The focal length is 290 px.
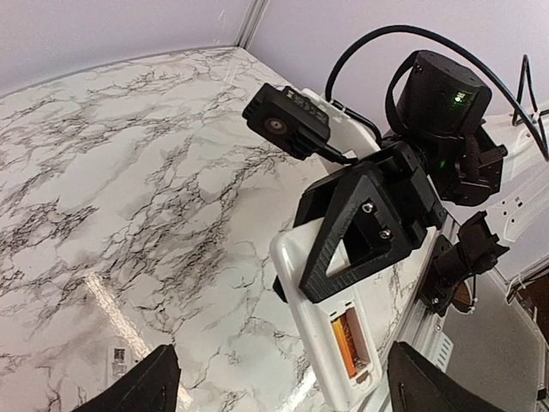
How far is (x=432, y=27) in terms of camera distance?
475mm

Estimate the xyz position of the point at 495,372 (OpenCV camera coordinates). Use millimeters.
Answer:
(423, 315, 399)

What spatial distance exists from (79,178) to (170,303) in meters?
0.21

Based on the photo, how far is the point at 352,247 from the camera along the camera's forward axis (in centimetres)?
19.0

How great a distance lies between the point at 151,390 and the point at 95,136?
411mm

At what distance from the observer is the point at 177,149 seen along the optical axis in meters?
0.41

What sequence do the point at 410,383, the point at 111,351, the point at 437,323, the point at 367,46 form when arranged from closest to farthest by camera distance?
1. the point at 410,383
2. the point at 111,351
3. the point at 437,323
4. the point at 367,46

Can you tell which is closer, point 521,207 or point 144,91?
point 521,207

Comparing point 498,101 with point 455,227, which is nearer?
point 498,101

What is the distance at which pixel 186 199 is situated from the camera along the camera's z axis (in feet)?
1.21

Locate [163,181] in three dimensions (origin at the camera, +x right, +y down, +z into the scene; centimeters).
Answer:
(-15.8, -4.1, 37.1)

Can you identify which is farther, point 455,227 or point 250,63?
point 250,63

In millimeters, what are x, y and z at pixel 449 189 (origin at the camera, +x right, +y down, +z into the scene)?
(164, -22, 248)

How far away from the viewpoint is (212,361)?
265 mm

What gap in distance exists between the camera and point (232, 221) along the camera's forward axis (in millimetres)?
379

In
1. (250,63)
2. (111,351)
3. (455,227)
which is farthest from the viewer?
(250,63)

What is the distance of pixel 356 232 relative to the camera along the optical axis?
0.19 metres

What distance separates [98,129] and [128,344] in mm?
318

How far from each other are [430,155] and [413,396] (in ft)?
0.67

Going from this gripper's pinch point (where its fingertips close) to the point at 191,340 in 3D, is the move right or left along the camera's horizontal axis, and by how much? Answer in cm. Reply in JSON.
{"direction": "left", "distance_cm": 9.2}

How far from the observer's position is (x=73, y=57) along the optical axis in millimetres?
418

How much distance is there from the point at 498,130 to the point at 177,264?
38.5 centimetres

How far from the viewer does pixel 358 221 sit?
0.18 m

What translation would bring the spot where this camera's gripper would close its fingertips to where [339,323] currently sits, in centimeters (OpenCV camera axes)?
(3.6, 1.6, 7.6)

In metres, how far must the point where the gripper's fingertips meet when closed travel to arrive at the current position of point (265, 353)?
0.22

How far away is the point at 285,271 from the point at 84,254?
24.5cm

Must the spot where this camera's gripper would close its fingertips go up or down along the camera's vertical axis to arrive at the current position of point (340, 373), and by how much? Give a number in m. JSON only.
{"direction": "down", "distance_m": 0.049}
